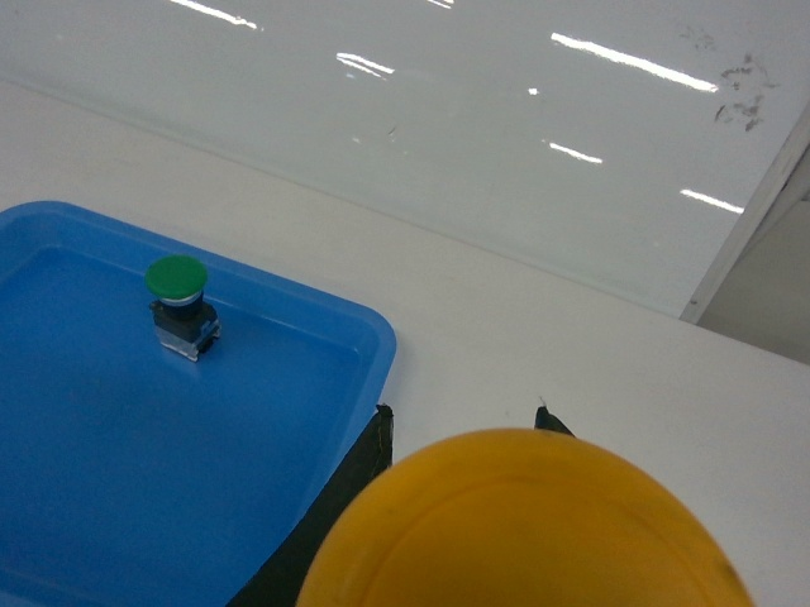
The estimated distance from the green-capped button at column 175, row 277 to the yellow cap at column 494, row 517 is 310 mm.
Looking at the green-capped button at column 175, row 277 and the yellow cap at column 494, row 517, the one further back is the green-capped button.
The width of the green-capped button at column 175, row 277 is 36 mm.
